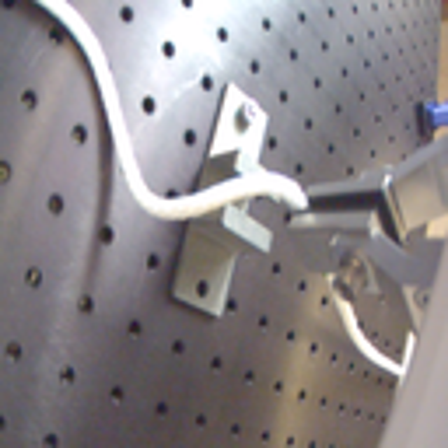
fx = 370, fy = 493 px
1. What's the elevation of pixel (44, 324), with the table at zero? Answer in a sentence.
Measured up from the table, pixel (44, 324) is at 0.0 inches.
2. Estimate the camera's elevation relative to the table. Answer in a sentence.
The camera is 6.2 inches above the table.
